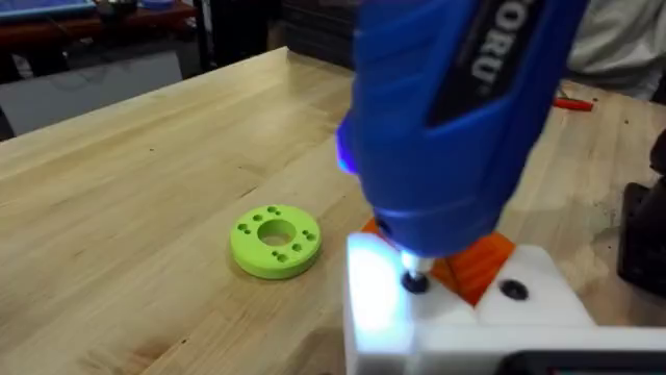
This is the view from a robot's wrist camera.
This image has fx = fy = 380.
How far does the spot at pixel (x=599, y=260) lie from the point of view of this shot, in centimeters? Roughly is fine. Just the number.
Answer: 40
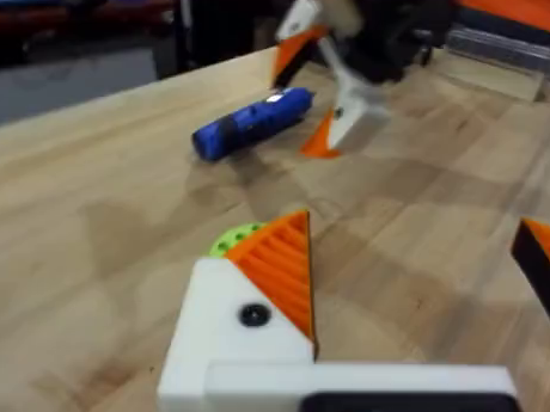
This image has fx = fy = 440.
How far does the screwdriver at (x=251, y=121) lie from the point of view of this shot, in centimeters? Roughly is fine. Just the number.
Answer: 54
